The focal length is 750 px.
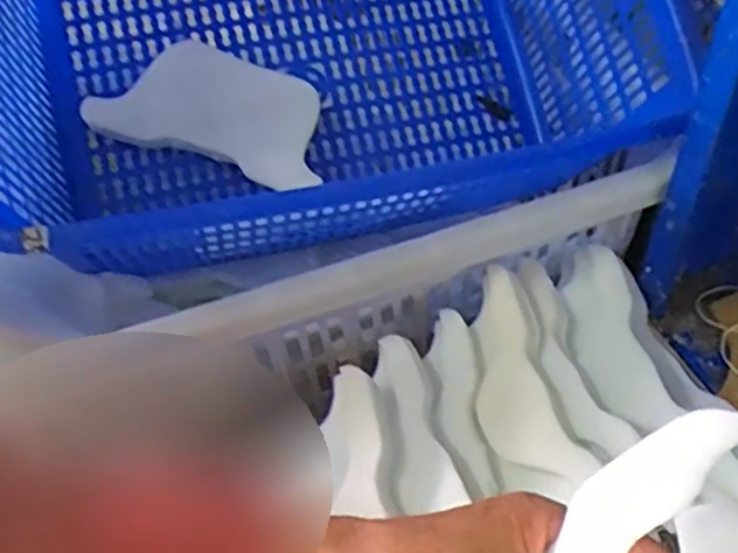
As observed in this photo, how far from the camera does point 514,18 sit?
0.83 m

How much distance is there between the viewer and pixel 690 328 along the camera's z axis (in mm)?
638

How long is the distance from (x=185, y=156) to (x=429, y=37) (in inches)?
11.91

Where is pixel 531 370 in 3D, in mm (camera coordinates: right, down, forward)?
(118, 68, 540)

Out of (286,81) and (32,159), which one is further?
(286,81)

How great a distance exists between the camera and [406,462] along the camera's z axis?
50.5 centimetres

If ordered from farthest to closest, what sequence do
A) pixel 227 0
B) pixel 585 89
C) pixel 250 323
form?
pixel 227 0
pixel 585 89
pixel 250 323

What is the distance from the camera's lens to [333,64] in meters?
0.81

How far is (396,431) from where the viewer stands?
521 mm

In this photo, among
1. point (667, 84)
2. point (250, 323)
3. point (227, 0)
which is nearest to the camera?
point (250, 323)

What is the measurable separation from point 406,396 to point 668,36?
14.44 inches

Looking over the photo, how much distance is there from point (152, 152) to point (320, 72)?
19.6cm

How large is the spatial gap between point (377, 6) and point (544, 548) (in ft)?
2.22

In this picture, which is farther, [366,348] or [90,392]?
[366,348]

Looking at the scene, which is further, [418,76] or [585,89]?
[418,76]

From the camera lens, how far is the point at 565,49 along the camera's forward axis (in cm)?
76.2

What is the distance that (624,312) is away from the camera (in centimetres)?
57.6

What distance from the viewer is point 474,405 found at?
0.54 meters

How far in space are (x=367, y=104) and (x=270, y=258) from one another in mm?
205

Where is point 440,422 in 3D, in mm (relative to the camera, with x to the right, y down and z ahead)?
(53, 108, 548)

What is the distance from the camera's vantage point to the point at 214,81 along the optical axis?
0.76 metres

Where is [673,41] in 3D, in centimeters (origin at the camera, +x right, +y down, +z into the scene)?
(24.9, -19.3, 61.0)

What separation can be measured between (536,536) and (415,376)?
0.26 metres
